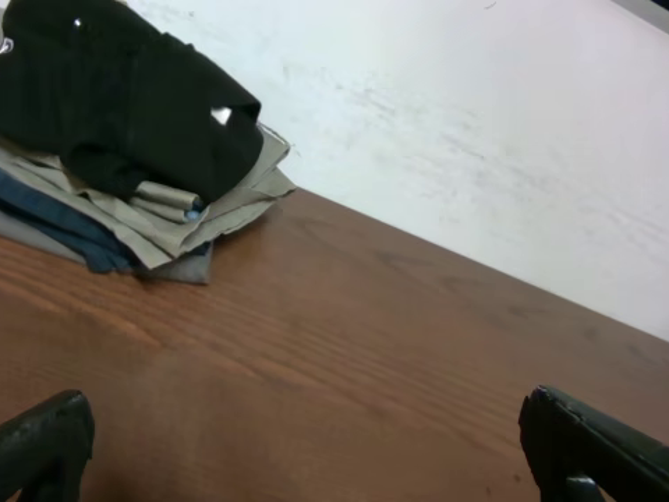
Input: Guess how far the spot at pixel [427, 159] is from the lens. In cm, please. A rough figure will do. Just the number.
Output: 60
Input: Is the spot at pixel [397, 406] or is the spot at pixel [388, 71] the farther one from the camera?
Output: spot at pixel [388, 71]
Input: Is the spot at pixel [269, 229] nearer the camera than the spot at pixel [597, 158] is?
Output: yes
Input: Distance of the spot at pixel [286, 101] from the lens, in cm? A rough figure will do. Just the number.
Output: 56
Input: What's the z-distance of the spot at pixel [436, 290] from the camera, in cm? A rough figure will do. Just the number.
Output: 55
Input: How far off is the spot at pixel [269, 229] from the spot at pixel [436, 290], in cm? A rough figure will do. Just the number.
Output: 21
